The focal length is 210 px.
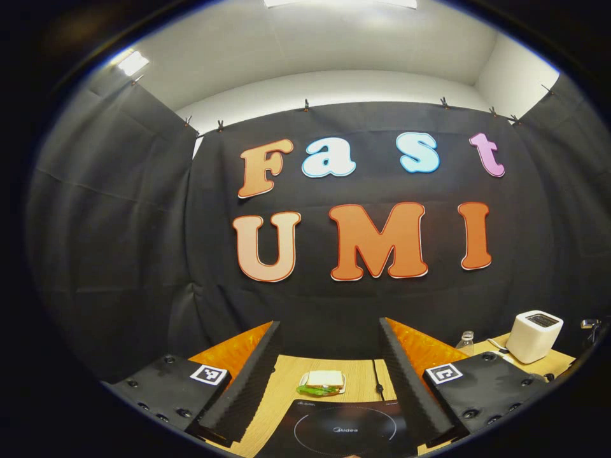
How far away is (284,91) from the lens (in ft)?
6.945

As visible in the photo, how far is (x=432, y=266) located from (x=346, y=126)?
0.782 meters

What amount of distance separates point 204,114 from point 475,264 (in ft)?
11.882

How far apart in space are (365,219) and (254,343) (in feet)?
2.174

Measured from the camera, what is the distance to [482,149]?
22.95 inches

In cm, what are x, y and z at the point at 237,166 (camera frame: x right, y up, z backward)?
(-35.2, 35.4, -94.9)

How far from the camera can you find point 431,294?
62.7cm

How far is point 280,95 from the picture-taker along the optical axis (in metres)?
2.129

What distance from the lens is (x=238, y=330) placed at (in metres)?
0.863

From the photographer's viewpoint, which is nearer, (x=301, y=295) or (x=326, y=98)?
(x=301, y=295)

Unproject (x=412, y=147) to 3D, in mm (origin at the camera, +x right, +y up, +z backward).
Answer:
(440, 390, -703)

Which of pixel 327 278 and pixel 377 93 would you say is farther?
pixel 377 93

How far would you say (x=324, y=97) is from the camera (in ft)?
6.499

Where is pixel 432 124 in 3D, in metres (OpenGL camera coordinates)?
(0.579, 0.562, -0.696)

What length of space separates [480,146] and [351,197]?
69.6 cm

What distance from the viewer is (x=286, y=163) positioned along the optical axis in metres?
0.865

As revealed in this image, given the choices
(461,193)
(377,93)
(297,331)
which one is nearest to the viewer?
(461,193)

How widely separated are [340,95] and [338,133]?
1737 millimetres

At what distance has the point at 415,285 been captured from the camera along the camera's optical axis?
0.652m

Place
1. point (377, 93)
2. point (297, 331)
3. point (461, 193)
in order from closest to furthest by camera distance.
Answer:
point (461, 193) → point (297, 331) → point (377, 93)

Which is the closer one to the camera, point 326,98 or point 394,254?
point 394,254

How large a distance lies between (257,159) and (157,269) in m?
0.738

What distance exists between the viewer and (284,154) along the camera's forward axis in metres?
0.883
